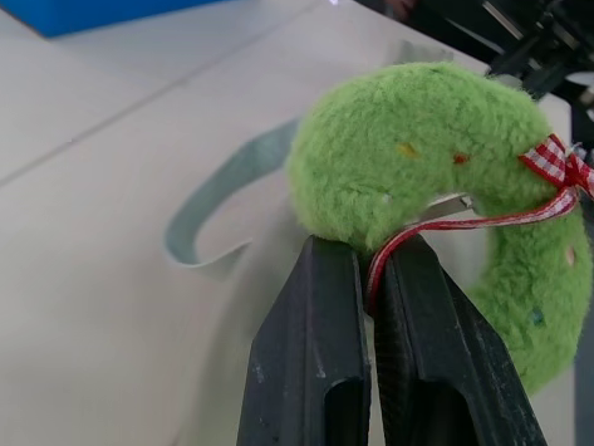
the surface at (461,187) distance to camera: 3.6 inches
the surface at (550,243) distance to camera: 3.6 inches
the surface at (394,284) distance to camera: 2.9 inches
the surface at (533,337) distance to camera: 3.7 inches
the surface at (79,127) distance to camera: 14.4 inches
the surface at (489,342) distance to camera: 2.6 inches
